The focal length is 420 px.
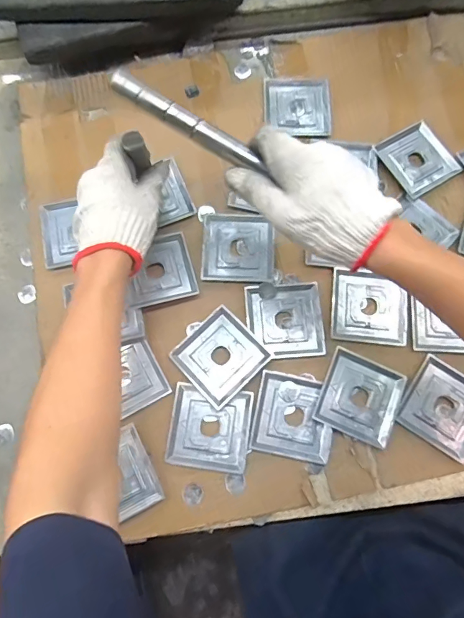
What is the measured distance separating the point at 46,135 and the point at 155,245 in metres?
0.227

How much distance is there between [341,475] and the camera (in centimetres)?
46.9

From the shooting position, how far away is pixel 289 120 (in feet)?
1.879

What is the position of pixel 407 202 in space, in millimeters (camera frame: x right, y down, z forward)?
(228, -139, 542)

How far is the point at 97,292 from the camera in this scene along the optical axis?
1.213 feet

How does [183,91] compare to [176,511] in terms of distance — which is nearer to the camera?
[176,511]

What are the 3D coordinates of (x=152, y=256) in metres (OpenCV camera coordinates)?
(-0.100, -0.066, 0.523)

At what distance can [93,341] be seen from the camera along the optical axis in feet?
1.132

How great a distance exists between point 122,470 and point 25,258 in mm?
290

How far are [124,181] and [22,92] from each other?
30.8cm

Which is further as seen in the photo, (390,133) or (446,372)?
(390,133)

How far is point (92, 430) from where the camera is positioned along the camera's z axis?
1.016ft

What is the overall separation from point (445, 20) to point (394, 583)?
753 millimetres

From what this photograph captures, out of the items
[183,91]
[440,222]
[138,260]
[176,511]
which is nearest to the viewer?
[138,260]

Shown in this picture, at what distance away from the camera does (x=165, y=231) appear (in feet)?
1.765

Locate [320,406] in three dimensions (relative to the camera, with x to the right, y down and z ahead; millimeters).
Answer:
(101, 111, 477)

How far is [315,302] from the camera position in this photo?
1.667ft

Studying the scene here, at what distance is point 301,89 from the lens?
586mm

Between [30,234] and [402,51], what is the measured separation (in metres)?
0.584

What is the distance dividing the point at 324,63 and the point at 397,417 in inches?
19.69

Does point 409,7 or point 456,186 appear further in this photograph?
point 409,7

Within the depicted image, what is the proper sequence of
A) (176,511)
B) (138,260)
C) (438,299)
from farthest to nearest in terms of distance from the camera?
(176,511) → (138,260) → (438,299)

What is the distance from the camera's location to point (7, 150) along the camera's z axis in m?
0.569
